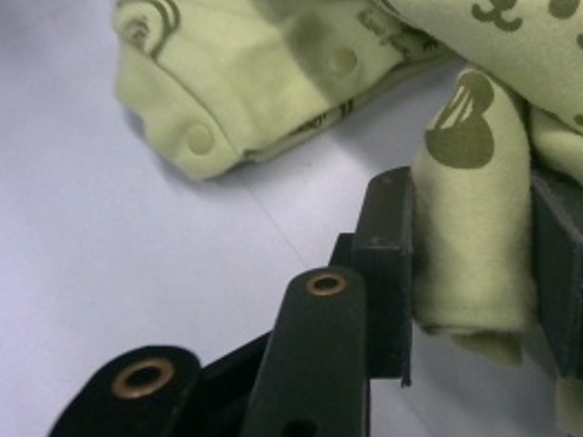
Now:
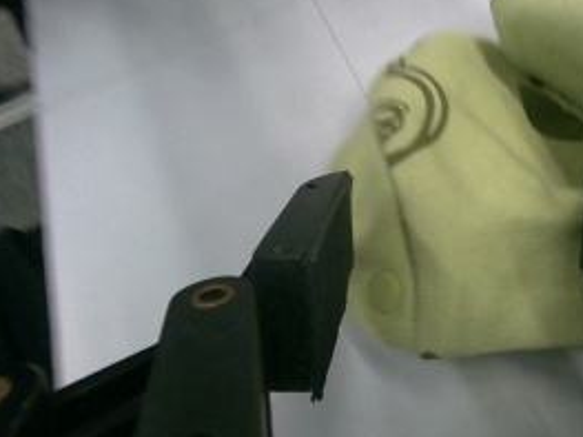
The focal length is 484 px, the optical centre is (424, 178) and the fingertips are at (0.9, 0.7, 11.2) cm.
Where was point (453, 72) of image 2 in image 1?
out of view
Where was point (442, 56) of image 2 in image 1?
out of view
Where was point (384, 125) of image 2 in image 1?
[135, 36]
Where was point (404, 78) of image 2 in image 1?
[133, 2]
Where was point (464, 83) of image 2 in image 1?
out of view
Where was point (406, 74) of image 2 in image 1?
out of view
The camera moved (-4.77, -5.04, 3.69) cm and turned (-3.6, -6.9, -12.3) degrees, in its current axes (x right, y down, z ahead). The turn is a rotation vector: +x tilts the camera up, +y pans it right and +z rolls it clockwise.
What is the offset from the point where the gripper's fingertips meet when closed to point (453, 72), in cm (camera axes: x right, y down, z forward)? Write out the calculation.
Same point in image 1: out of view, so can't triangulate
Depth by eye ≈ 11.2 cm
Right of the camera = (x - centre x) × depth / focal length = (453 - 424) × 11.2 / 484 = 0.7 cm
Down from the camera = (y - centre y) × depth / focal length = (72 - 178) × 11.2 / 484 = -2.5 cm
From the fingertips = (right, down, depth) - fingertips = (0.7, -2.5, 11.2) - (0.9, 0.7, 11.2) = (-0.2, -3.2, 0.0) cm
Between the fingers? no
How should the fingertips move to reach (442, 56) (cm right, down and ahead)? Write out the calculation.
Same point in image 1: out of view, so can't triangulate
Depth by eye ≈ 11.4 cm
Right of the camera = (x - centre x) × depth / focal length = (442 - 424) × 11.4 / 484 = 0.4 cm
Down from the camera = (y - centre y) × depth / focal length = (56 - 178) × 11.4 / 484 = -2.9 cm
From the fingertips = (right, down, depth) - fingertips = (0.4, -2.9, 11.4) - (0.9, 0.7, 11.2) = (-0.5, -3.6, 0.2) cm
Between the fingers? no
